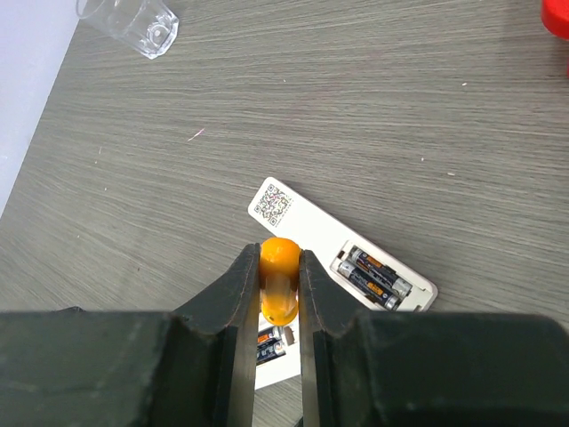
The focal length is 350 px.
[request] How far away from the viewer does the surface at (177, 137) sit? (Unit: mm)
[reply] 385 millimeters.
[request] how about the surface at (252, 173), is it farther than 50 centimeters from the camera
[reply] No.
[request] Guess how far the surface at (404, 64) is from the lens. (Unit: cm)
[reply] 26 centimeters.
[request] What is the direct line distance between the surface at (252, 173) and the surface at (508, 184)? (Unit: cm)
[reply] 20 centimeters.
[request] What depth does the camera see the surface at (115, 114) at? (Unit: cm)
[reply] 47 centimeters.
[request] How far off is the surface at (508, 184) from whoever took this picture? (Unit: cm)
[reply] 21 centimeters.
